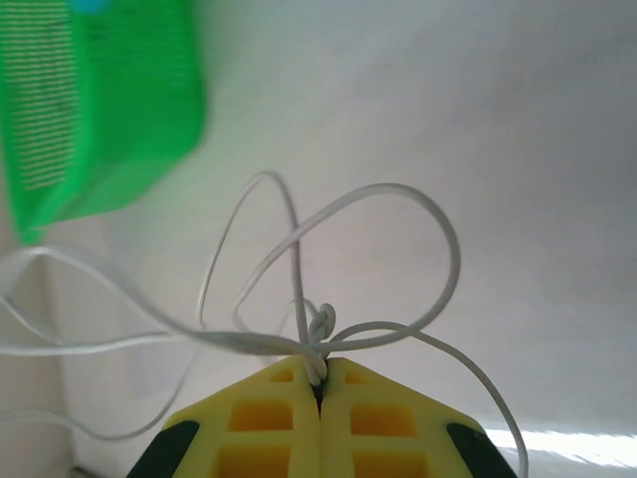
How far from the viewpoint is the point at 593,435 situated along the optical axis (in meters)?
0.138

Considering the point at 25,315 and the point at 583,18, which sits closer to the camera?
the point at 583,18

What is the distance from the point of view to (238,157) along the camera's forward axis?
0.275 metres

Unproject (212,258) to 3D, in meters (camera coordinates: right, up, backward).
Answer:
(-0.081, -0.015, -0.303)

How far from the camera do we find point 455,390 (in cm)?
17.4

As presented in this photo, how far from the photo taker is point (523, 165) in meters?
0.148

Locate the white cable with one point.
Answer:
(320,324)

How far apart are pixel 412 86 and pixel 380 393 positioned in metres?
0.147

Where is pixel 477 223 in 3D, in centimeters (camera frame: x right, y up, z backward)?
(6.7, 0.6, -16.2)

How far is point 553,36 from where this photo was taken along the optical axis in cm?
13.8

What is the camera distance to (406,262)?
0.187m

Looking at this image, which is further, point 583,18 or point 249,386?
point 583,18

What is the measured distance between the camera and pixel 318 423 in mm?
65

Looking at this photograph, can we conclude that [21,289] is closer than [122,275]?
No

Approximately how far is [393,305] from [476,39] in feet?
0.401

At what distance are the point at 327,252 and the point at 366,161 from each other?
56mm

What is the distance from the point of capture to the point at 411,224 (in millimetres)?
183
